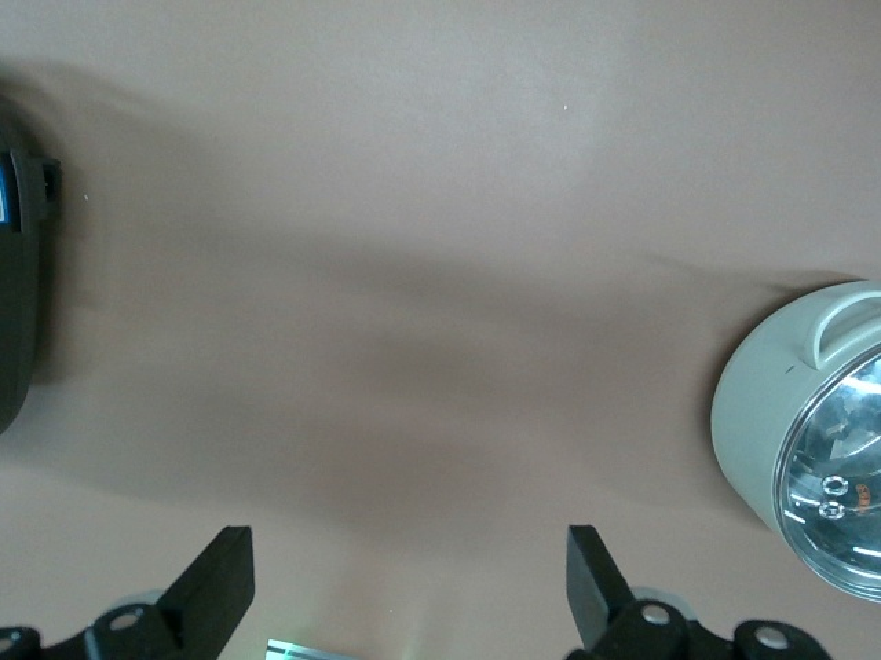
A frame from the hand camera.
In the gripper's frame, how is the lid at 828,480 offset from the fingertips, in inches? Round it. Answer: right 13 inches / down 3 inches / forward 11 inches
